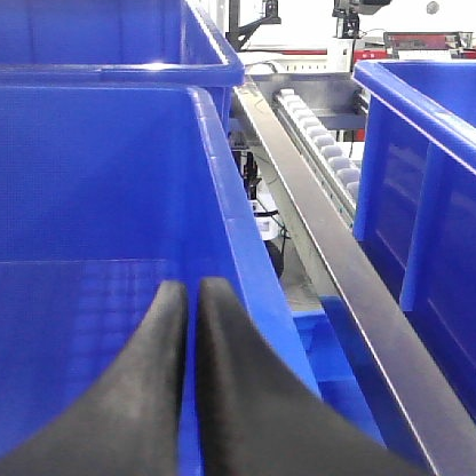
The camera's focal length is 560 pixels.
- how far till the fingertips are even with the faceted bright blue plastic block at x=467, y=161
- About 19.9 cm.
- Determine if the faceted bright blue plastic block at x=467, y=161 is positioned left of the end effector.
- No.
